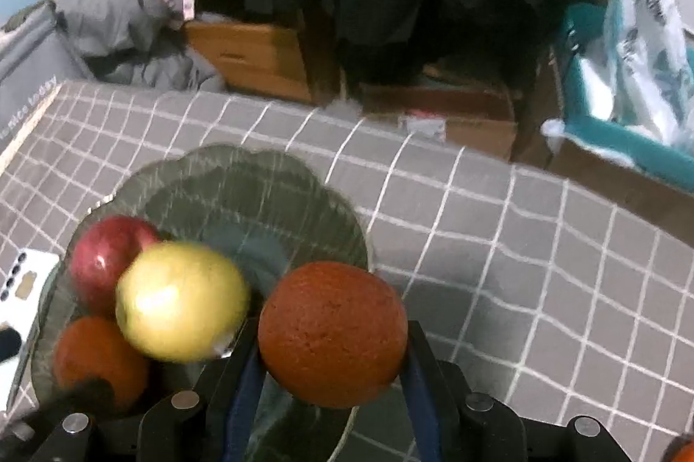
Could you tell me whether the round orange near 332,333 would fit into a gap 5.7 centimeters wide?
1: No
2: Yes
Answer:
2
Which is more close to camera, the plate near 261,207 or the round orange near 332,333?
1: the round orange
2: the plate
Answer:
1
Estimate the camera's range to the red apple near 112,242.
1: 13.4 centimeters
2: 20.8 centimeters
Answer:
2
